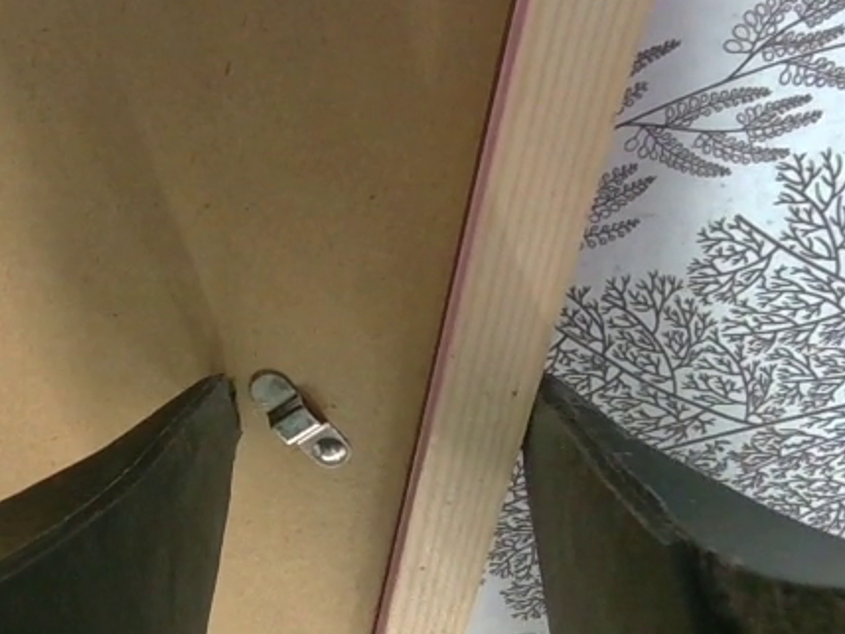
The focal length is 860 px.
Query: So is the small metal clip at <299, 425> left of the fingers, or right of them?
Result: For the small metal clip at <299, 425>, it's left.
